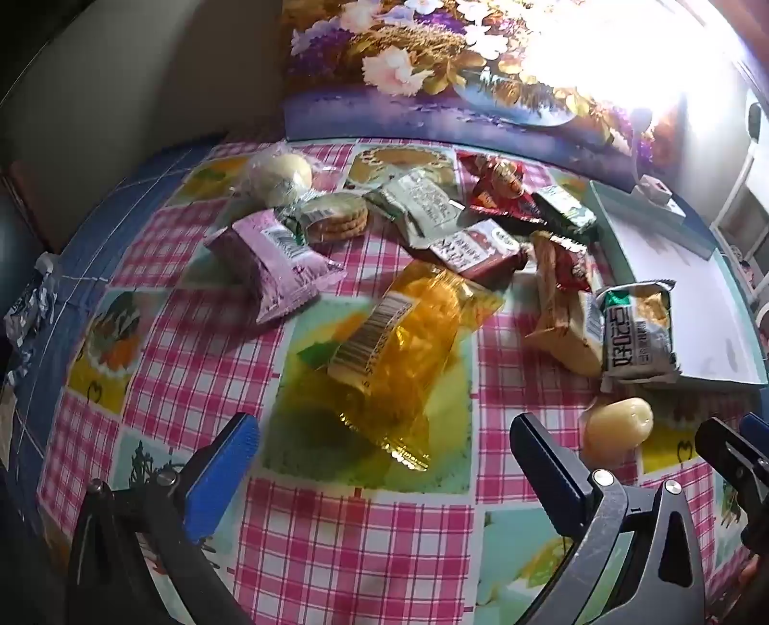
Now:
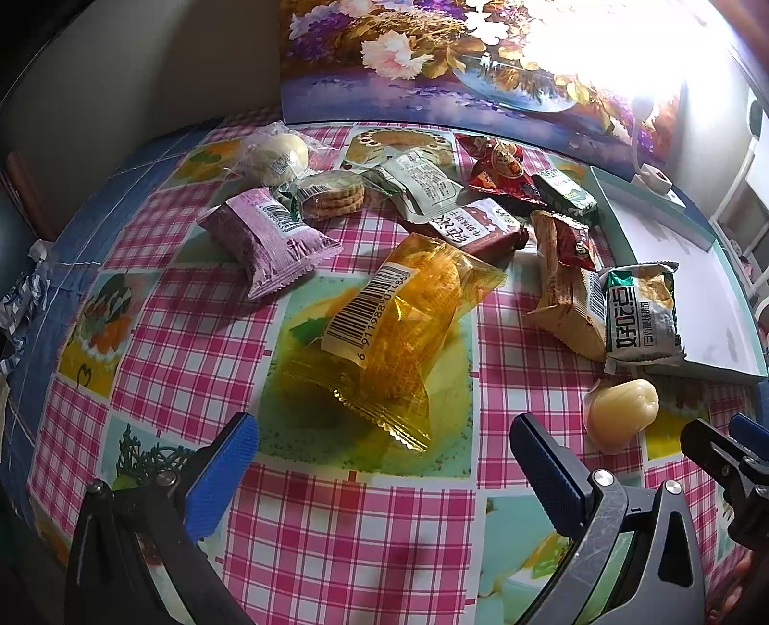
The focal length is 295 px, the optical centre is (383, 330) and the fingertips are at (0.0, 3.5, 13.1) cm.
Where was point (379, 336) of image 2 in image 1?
[383, 364]
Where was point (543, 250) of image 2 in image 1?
[542, 271]
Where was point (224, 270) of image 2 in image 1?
[231, 293]
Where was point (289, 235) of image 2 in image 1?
[294, 261]
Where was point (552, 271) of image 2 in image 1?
[550, 294]
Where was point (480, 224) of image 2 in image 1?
[480, 248]
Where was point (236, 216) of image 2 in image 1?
[243, 241]
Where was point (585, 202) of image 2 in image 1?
[584, 219]
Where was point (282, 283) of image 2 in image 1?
[289, 308]
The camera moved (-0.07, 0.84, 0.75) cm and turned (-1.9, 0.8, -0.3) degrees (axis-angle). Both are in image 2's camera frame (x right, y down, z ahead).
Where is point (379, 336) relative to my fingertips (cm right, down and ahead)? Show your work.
Same point in image 1: (383, 364)
Lens distortion: small
Without the rotation = (383, 364) rotated by (1.9, -0.8, 0.3) degrees = (379, 354)
Disparity in y = 354 - 336 = 18 px
Pixels from centre = 354 - 330 = 24 px
Depth = (focal length * move down - pixels from centre * move ahead) / disparity = (295 * 0.84 - 24 * 0.75) / 18 = (247.8 - 18) / 18 = 229.8 / 18 = 12.8 cm
Right of the camera = (x - centre x) * depth / focal length = (379 - 383) * 12.8 / 295 = -0.2 cm
Down from the camera = (y - centre y) * depth / focal length = (336 - 330) * 12.8 / 295 = 0.3 cm
From the fingertips = (right, down, depth) - fingertips = (-0.2, 0.3, 12.8) - (0.0, 3.5, 13.1) = (-0.2, -3.2, -0.3) cm
Between the fingers? no
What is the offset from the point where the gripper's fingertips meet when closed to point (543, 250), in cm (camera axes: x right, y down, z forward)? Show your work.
Same point in image 1: (542, 271)
Lens distortion: too large to triangulate
Estimated depth ~ 17.6 cm
Right of the camera ~ 11.0 cm
Down from the camera ~ -5.4 cm
From the fingertips = (right, down, depth) - fingertips = (11.0, -5.4, 17.6) - (0.0, 3.5, 13.1) = (11.0, -8.9, 4.5) cm
Between the fingers? no
